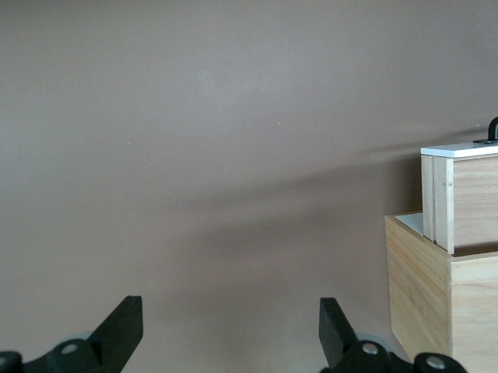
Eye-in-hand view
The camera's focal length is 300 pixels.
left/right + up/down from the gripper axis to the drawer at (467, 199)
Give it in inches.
right 12.3, then up 1.0
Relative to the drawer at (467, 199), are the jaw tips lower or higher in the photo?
lower
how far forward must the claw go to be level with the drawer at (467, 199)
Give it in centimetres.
25.8
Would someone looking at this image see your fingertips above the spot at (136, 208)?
no
